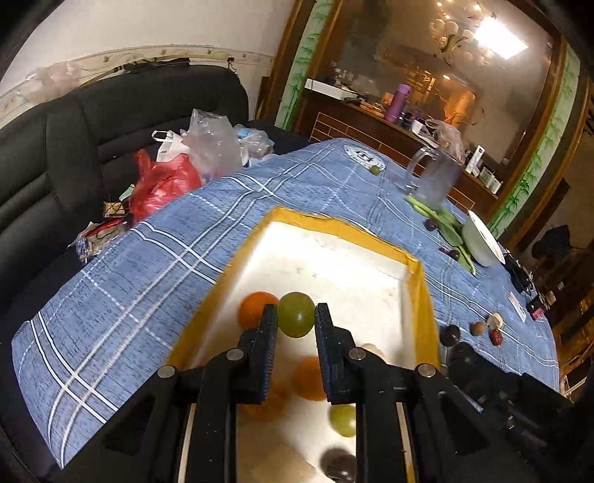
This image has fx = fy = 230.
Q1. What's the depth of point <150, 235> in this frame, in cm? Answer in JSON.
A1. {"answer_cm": 19}

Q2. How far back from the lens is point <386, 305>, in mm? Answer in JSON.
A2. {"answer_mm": 234}

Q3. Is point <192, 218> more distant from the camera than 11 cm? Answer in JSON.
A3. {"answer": true}

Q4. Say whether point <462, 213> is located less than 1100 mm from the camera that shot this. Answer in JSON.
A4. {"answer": true}

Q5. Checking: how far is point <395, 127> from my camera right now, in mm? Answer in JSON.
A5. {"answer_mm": 910}

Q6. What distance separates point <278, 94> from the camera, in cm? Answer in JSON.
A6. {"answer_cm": 123}

